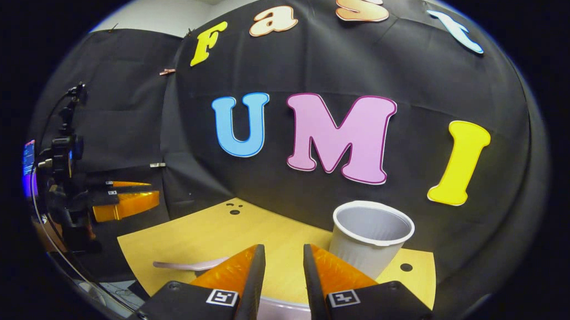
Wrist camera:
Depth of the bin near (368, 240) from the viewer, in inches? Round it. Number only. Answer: 13
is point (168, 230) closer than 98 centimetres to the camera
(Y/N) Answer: Y.
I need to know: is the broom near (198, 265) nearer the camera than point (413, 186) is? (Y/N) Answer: Y.
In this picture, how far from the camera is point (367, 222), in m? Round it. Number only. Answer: 0.54
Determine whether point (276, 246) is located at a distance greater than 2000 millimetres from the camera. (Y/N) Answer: N.
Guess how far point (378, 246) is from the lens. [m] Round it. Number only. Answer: 0.32
